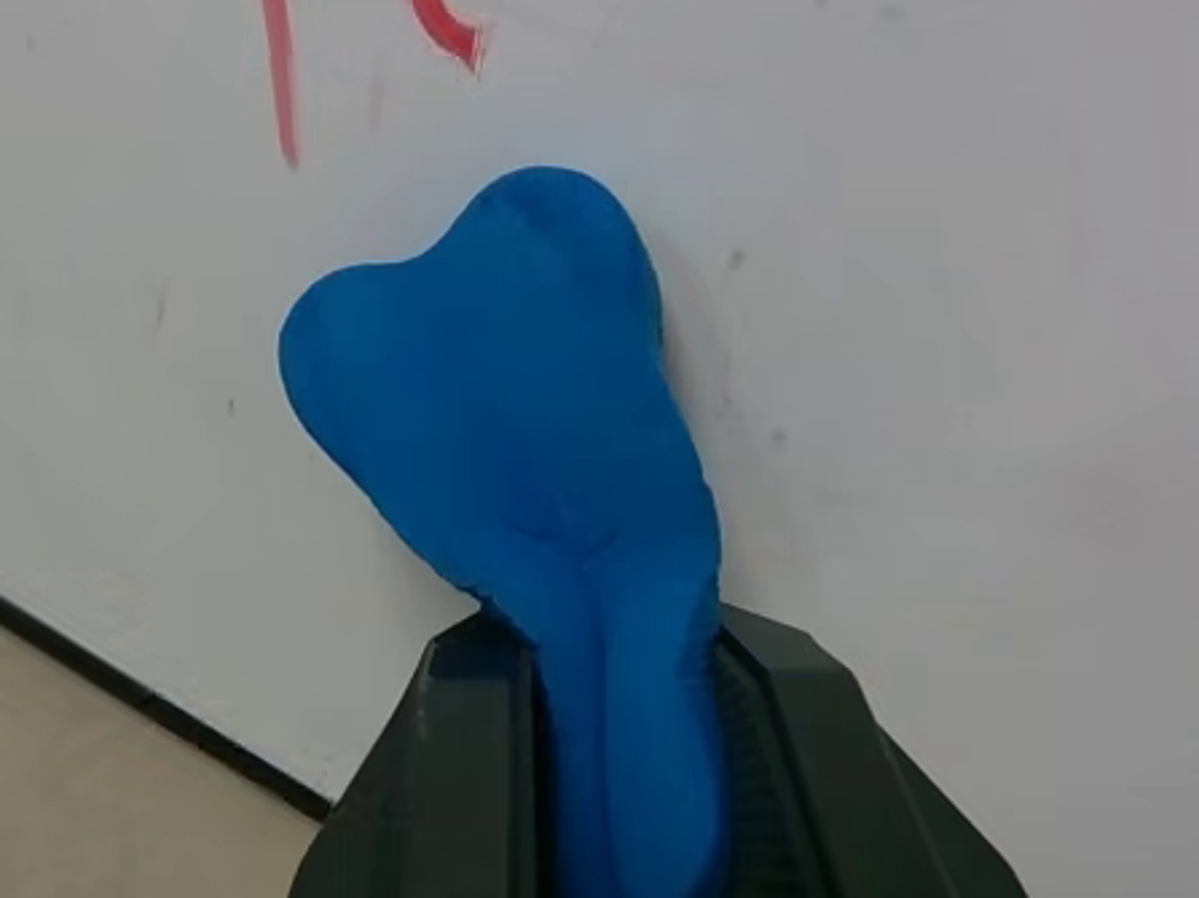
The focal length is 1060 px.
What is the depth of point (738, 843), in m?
0.075
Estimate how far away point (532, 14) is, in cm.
9.6
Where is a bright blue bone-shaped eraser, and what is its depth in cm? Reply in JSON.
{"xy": [478, 379], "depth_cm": 9.6}
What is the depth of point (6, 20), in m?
0.108
